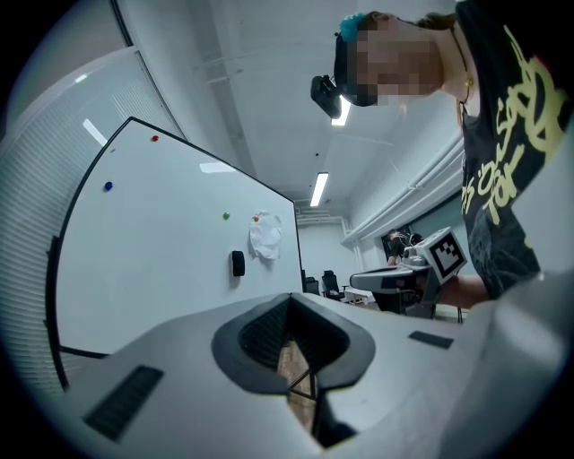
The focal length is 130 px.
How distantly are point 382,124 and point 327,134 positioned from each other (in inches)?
37.26

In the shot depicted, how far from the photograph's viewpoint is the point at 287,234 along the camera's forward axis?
0.95m

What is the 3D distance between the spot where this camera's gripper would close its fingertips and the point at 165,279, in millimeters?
496

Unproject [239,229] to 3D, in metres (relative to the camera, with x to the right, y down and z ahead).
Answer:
(-0.238, 0.003, 0.655)

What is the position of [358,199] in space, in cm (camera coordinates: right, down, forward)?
(183.8, -78.0, 326.2)

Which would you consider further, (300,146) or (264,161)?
(264,161)

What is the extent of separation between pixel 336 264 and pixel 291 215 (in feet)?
10.13

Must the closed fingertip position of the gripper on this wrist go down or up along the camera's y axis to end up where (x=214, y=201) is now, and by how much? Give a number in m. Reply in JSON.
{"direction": "up", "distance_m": 0.185}

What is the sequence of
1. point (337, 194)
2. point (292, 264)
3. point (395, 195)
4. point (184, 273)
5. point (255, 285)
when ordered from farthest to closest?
point (337, 194), point (395, 195), point (292, 264), point (255, 285), point (184, 273)

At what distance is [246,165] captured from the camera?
260.9 centimetres

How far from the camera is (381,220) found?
2321mm

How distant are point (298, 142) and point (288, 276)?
90.75 inches

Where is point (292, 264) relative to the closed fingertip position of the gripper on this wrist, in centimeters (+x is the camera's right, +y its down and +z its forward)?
(2.7, 18.8, 78.7)

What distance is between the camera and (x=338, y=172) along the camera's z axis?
2758 mm

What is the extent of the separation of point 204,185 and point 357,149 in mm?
2662

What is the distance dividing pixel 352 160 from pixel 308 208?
173.7 centimetres

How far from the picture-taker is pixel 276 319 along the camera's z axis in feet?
0.28

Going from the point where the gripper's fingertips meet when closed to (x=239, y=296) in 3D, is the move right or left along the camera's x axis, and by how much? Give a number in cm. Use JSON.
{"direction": "left", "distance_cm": 22.4}

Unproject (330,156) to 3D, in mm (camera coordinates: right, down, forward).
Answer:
(827, -1414, 2378)

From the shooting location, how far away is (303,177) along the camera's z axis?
296.2 cm

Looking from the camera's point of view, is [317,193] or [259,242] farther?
[317,193]

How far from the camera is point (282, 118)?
5.819 feet

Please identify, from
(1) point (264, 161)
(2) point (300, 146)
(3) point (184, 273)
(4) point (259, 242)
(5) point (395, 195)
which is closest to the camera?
(3) point (184, 273)

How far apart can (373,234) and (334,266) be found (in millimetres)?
1361

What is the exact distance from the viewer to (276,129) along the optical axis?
1.95 m

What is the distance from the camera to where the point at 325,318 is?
0.224ft

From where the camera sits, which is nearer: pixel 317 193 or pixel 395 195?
pixel 395 195
